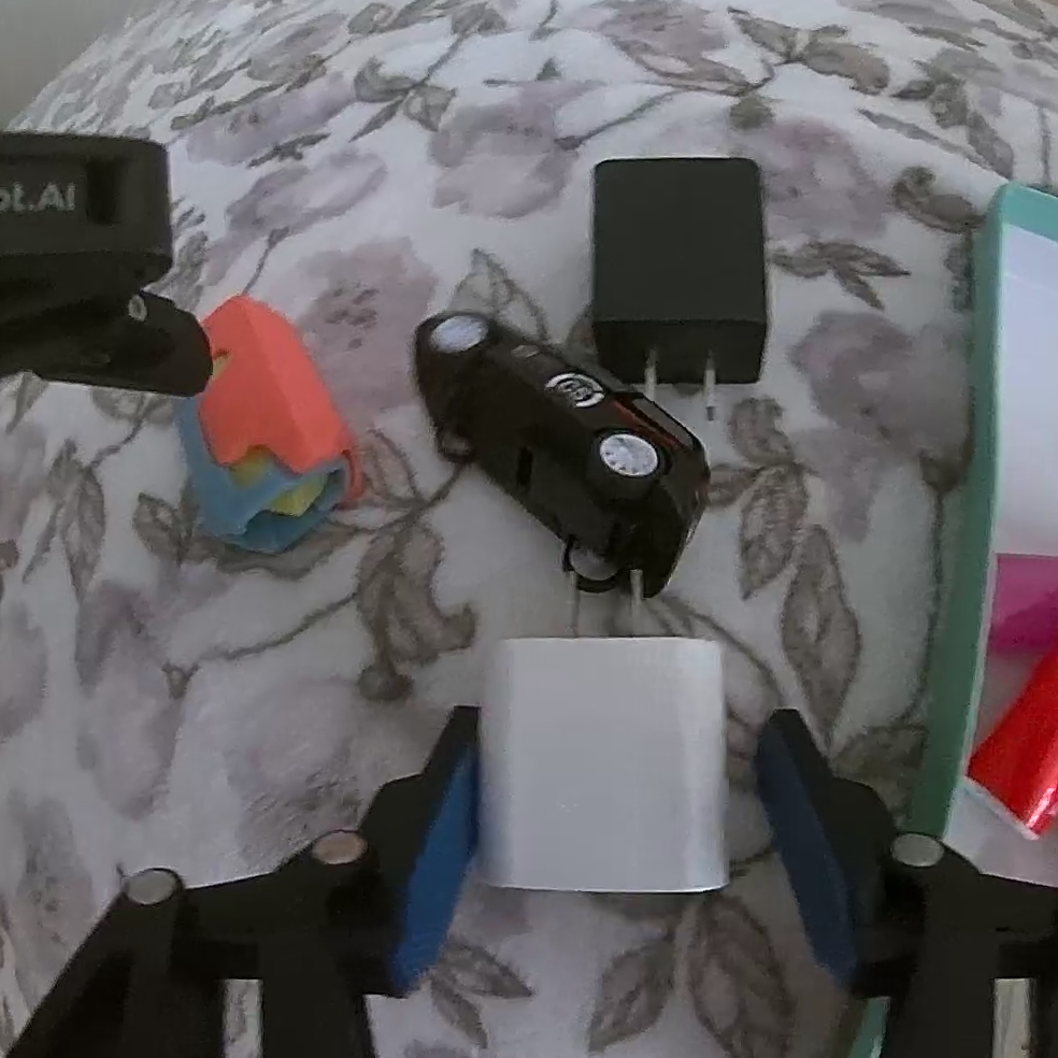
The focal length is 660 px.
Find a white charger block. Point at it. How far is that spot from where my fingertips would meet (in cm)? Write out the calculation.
Where the fingertips would meet: pixel (625, 731), depth ≈ 12.9 cm
White charger block: pixel (605, 739), depth ≈ 10.3 cm
Ahead = object depth − fingertip depth = 10.3 − 12.9 = -2.6 cm
Right of the fingertips ≈ -0.3 cm
Down from the fingertips ≈ -0.6 cm
Distance = √(ahead² + right² + down²) = √((-2.6)² + (-0.3)² + (-0.6)²) = 2.7 cm
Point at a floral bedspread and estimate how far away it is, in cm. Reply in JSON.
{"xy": [384, 123], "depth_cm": 20.5}
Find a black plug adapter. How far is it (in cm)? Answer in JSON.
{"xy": [676, 229], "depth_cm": 13.7}
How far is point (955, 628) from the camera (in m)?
0.115
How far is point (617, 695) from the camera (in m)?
0.106
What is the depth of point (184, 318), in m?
0.107
